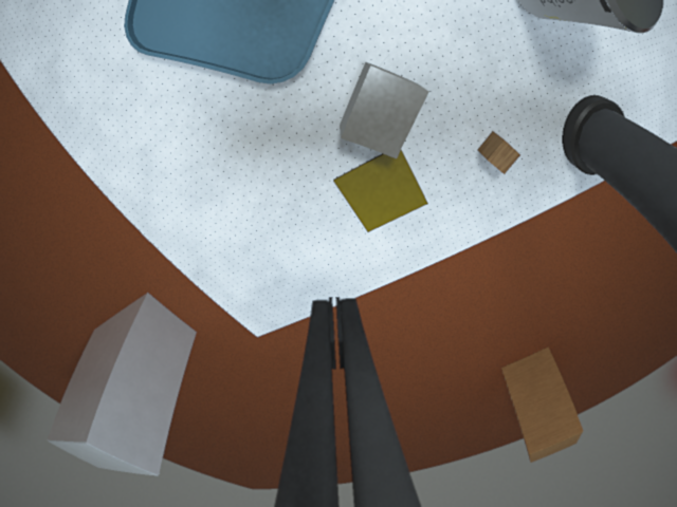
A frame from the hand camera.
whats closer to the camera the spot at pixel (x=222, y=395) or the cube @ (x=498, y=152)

the cube @ (x=498, y=152)

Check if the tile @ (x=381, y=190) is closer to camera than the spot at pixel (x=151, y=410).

yep

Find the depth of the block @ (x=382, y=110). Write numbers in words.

twenty-three centimetres

